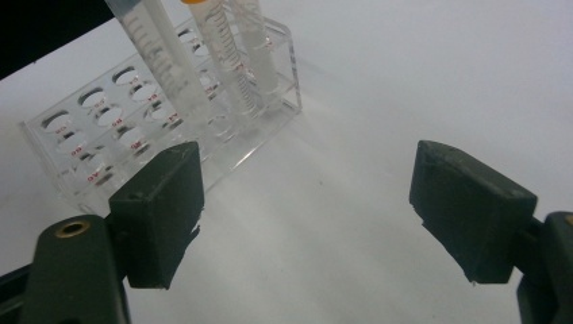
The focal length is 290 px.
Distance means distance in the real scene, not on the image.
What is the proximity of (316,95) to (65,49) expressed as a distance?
0.321 m

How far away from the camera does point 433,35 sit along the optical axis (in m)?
0.263

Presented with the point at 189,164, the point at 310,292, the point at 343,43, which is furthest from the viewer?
the point at 343,43

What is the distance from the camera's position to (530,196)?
67 mm

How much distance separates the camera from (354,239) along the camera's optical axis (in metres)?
0.175

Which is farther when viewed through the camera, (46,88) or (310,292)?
(46,88)

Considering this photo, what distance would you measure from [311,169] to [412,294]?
0.319 ft

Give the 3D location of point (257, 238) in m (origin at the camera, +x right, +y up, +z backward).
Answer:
(-0.018, -0.048, -0.185)

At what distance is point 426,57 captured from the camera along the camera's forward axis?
25.0cm

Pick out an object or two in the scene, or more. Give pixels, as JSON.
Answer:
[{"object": "clear rack", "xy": [158, 127]}]

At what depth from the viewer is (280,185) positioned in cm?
20.4

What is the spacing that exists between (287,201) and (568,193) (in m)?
0.166

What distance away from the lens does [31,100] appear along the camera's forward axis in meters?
0.304

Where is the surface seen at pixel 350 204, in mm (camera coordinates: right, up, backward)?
(42, -27, -188)

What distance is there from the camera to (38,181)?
9.51 inches

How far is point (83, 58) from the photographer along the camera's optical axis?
1.097 feet

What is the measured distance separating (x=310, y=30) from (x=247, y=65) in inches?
5.58

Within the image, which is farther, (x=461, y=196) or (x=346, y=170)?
(x=346, y=170)
